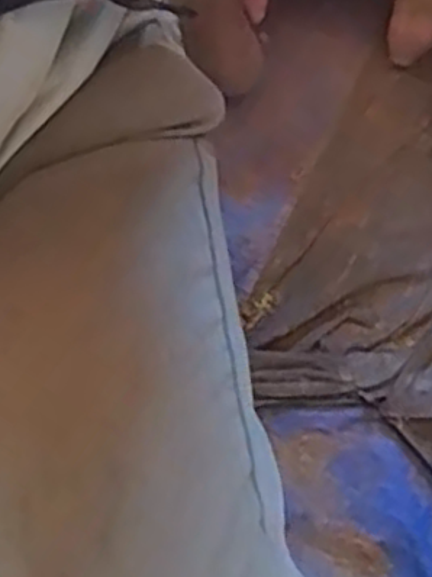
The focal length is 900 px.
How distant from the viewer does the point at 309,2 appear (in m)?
0.795

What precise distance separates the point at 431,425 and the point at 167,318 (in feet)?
1.414

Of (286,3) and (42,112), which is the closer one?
(42,112)

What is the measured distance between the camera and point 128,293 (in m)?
0.358

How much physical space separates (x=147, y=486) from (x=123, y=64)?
7.43 inches

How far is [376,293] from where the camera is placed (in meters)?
0.749

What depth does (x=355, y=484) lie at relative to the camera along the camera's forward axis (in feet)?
2.383

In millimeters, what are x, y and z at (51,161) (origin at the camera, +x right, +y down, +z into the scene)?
(-68, -53, 375)

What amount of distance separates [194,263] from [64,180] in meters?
0.064

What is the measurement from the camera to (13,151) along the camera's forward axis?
0.373m

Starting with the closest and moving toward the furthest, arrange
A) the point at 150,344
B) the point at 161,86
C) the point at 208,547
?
the point at 208,547 < the point at 150,344 < the point at 161,86

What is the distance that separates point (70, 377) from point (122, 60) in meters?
0.148

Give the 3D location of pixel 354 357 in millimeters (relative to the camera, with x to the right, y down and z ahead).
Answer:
(113, 56, 735)

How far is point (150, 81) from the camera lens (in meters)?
0.403

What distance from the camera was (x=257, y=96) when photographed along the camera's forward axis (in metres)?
0.785

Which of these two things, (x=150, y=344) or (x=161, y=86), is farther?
(x=161, y=86)

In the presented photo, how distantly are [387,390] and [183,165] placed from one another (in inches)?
15.18

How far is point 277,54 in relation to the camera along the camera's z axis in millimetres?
793

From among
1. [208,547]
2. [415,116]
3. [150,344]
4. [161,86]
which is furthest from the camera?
[415,116]

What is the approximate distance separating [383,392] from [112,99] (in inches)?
16.38

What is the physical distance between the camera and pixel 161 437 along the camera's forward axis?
0.329 m

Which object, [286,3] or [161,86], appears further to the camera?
[286,3]

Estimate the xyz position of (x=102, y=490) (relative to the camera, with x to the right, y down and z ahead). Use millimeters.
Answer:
(-39, 70, 316)
